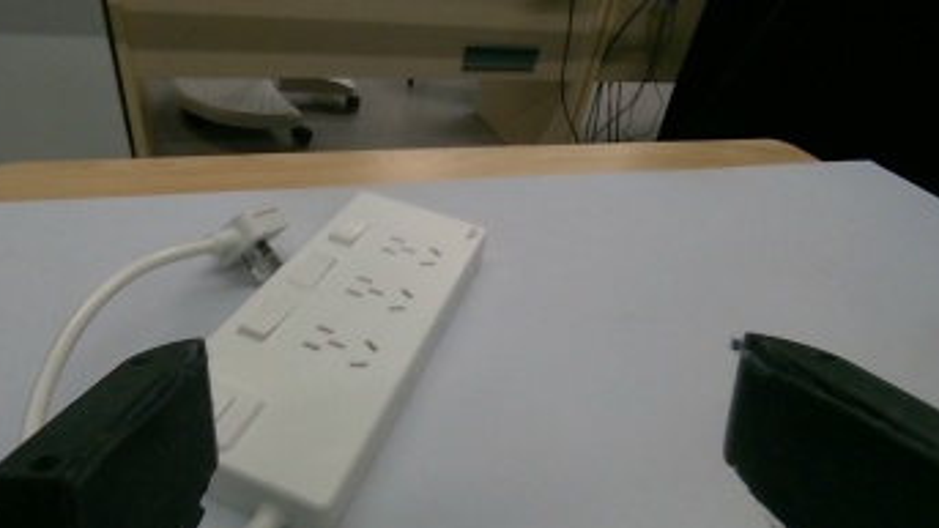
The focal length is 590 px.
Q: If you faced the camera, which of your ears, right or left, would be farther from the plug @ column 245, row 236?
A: left
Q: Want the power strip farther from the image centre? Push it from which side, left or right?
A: right
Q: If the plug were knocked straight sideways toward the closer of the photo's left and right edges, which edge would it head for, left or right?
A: left
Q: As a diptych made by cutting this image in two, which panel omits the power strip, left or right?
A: right
